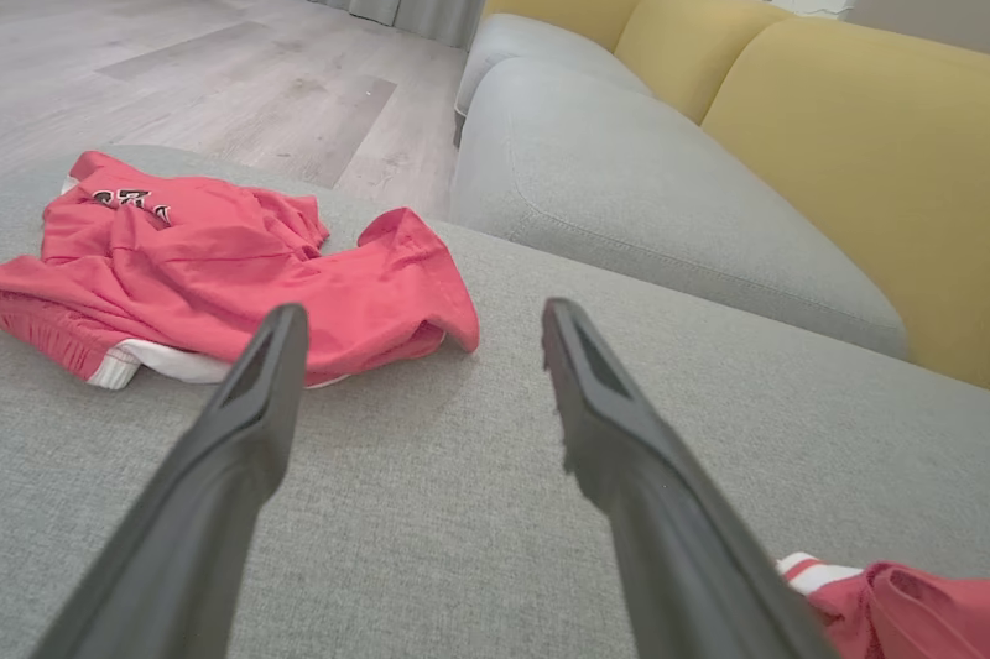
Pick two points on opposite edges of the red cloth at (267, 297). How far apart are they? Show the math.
Actual size: about 21.1 cm
Edges: (40, 256), (478, 336)
Size in the image = sqrt((478 - 40)^2 + (336 - 256)^2) = 445 px
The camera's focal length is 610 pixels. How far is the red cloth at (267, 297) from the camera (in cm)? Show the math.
Depth = focal length * actual size / size in the image = 610 * 21.1 / 445 = 28.9 cm
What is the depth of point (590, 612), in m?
0.22
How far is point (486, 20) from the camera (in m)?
2.63
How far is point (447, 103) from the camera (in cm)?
242.8
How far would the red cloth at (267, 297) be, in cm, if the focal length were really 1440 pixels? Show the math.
Depth = focal length * actual size / size in the image = 1440 * 21.1 / 445 = 68.3 cm
